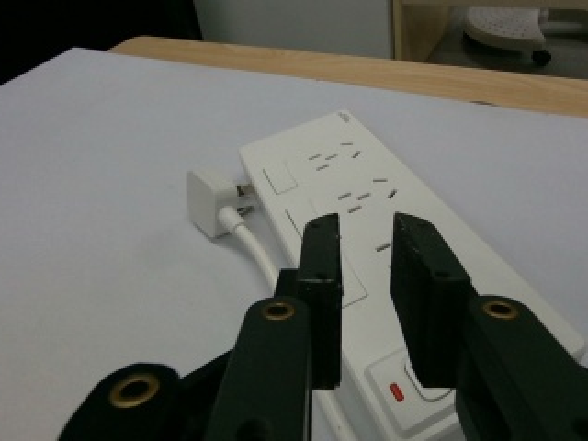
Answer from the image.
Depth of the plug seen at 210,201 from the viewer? The depth is 23.8 centimeters.
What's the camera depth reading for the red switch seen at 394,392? Maybe 14.2 centimeters.
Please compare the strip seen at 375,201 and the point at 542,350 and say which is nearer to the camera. The point at 542,350 is closer.
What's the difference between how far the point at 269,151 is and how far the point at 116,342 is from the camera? By about 5.2 centimeters.
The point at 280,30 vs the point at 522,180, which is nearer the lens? It's the point at 522,180.
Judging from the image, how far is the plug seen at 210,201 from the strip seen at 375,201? The distance is about 9.6 centimeters.
